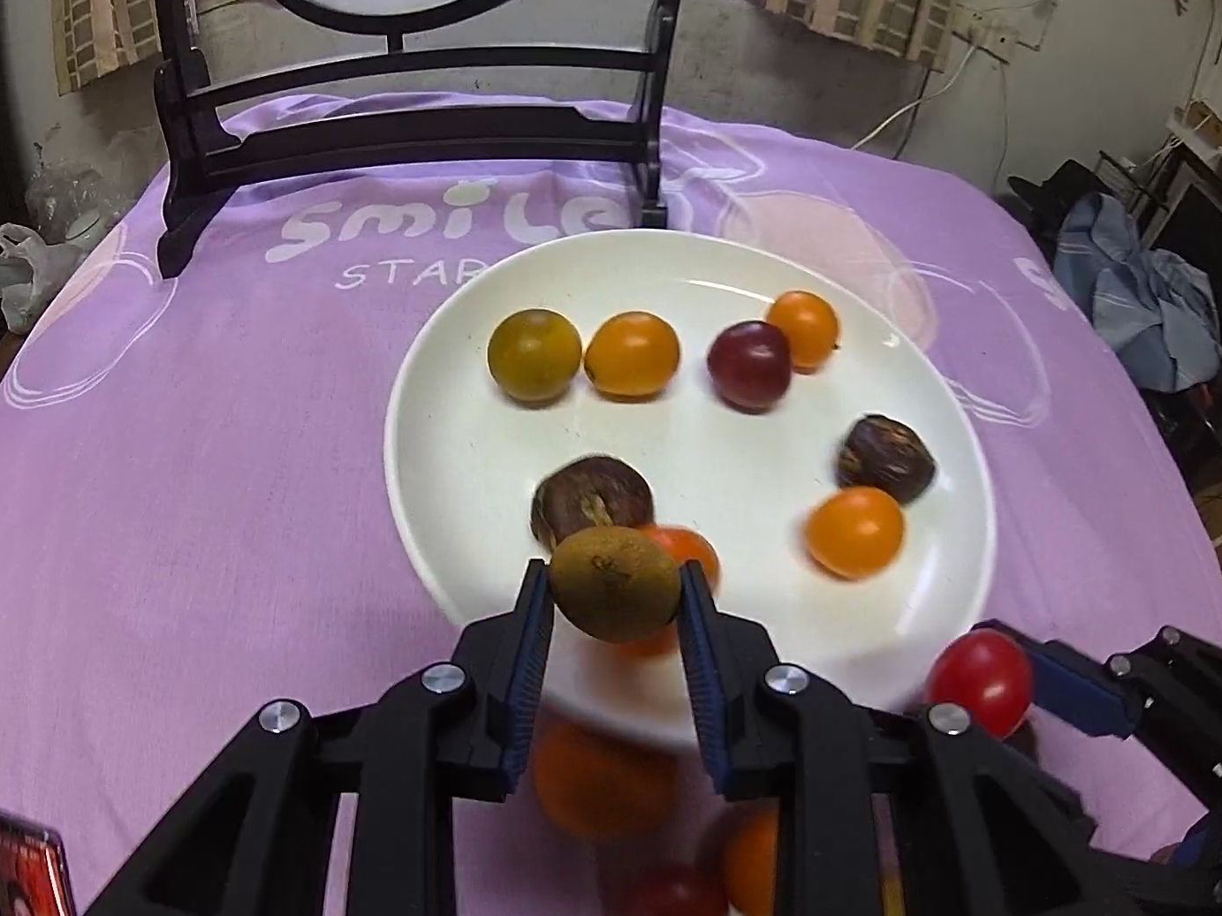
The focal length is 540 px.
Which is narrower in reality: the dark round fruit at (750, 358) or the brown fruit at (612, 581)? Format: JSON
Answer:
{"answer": "brown fruit"}
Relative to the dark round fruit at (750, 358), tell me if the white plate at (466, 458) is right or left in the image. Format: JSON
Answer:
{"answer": "left"}
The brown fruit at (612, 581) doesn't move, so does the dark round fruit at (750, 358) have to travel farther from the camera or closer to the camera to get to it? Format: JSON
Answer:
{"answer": "closer"}
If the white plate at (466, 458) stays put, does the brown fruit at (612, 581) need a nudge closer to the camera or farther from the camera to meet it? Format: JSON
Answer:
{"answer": "farther"}
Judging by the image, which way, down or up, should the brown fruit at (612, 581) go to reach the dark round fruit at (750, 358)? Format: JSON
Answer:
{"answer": "up"}
